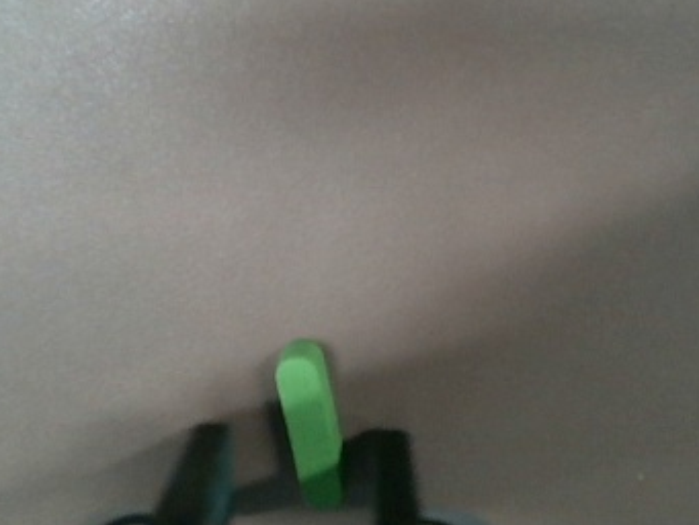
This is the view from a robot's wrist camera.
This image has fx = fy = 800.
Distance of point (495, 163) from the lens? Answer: approx. 14.2 cm
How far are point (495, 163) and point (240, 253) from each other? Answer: approx. 5.0 cm
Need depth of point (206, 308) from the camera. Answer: approx. 15.2 cm
